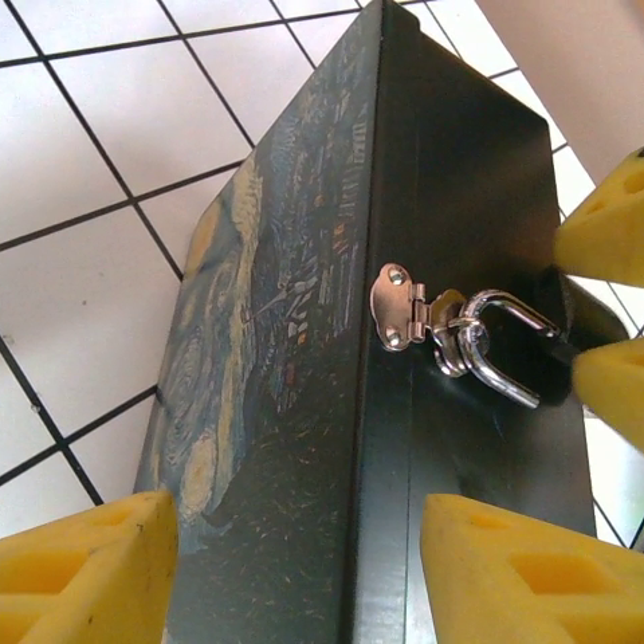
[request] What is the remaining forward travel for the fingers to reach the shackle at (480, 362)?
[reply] It's 42mm.
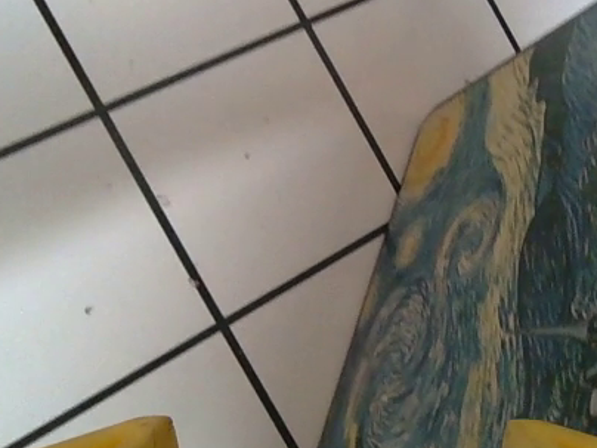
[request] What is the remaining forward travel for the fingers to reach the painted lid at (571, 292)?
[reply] It's 50mm.
